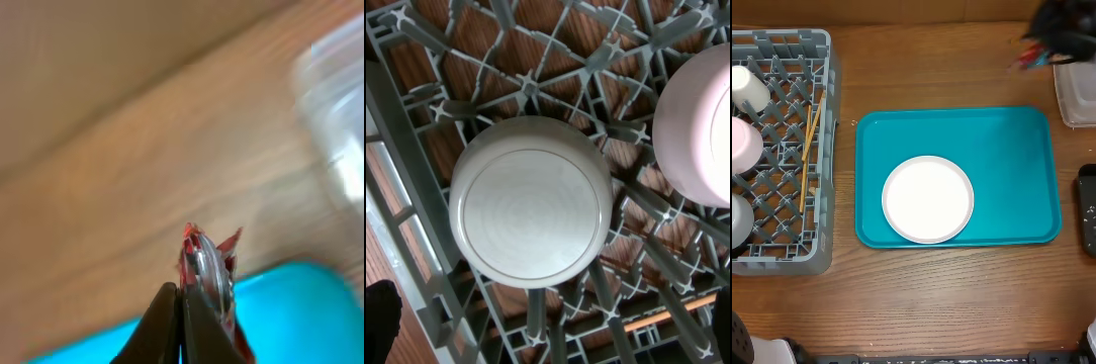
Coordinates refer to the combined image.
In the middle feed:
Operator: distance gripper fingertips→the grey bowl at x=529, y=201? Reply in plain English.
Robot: Distance from the fingertips to the grey bowl at x=529, y=201: 10.2 centimetres.
